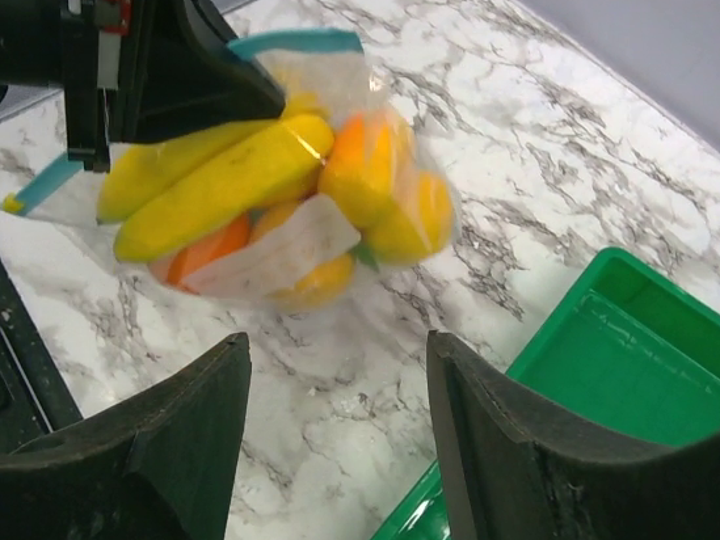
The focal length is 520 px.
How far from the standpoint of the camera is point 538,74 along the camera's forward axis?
0.65 m

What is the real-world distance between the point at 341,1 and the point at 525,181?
0.36 meters

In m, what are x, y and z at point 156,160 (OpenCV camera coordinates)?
(-0.108, -0.058, 0.274)

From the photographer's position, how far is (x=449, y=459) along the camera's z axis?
11.7cm

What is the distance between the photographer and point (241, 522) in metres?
0.42

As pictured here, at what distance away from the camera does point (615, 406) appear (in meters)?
0.46

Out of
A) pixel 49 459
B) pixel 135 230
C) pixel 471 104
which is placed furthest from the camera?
pixel 471 104

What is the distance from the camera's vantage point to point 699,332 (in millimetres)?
449

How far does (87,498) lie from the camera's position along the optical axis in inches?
2.37

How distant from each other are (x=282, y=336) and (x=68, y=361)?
201mm

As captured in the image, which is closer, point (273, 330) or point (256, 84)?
point (256, 84)

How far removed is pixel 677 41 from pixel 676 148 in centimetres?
11.8

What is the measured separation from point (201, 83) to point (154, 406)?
17.3 cm

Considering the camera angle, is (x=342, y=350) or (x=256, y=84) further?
(x=342, y=350)

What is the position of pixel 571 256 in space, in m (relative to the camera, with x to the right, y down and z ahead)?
(0.218, -0.014, 0.529)

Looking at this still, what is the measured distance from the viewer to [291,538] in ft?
1.35

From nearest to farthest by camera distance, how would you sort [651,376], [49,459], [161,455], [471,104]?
[49,459], [161,455], [651,376], [471,104]

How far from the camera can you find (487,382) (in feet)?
0.33

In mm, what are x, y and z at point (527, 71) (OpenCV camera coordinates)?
(211, -250, 647)

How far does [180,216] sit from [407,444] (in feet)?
0.93

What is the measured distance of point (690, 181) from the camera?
57.3cm

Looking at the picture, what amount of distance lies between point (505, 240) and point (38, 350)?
0.47 metres

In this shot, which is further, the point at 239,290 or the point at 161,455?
the point at 239,290
